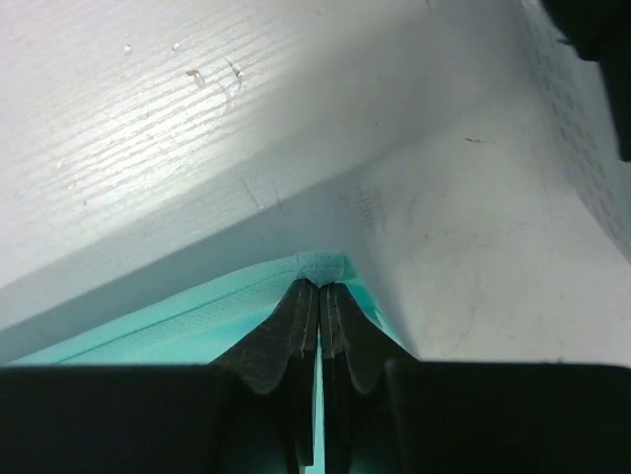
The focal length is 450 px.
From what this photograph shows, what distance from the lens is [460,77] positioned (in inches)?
7.10

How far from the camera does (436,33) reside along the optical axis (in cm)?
17.3

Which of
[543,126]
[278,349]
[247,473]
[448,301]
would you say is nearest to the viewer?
[247,473]

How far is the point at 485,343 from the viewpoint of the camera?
234 mm

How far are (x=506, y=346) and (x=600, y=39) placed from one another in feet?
0.65

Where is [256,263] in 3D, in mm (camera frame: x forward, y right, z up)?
(209, -27, -12)

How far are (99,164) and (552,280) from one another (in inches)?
8.61

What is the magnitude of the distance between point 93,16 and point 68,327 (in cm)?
14.2

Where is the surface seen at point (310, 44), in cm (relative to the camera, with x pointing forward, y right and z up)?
(17.3, -0.2, 7.5)

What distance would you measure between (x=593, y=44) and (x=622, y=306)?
206 millimetres

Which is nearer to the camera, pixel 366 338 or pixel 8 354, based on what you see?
pixel 366 338

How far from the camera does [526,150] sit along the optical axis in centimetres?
19.4

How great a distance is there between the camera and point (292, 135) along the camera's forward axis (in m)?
0.19

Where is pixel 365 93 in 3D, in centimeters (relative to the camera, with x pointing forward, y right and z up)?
(18.1, 2.0, 5.9)

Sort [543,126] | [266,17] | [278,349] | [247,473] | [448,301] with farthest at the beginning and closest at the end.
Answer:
[448,301]
[543,126]
[266,17]
[278,349]
[247,473]

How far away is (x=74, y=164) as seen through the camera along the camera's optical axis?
0.19 m

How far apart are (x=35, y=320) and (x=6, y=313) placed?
0.045ft

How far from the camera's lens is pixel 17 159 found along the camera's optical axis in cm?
18.5

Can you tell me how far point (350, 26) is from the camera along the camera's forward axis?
6.74 inches

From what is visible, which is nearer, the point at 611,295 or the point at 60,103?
the point at 60,103

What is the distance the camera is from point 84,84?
175 millimetres

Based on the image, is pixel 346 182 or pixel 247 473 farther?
pixel 346 182

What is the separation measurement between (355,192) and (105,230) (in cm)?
11.3
